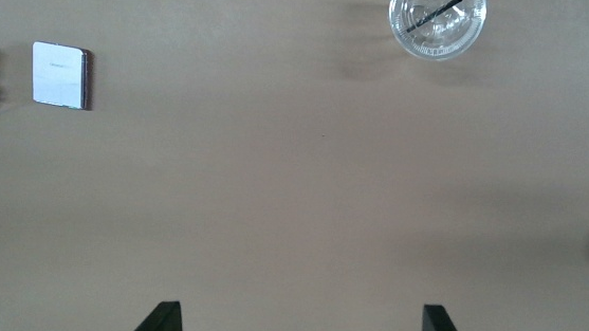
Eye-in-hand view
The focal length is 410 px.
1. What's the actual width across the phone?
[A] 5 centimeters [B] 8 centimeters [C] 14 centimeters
[B] 8 centimeters
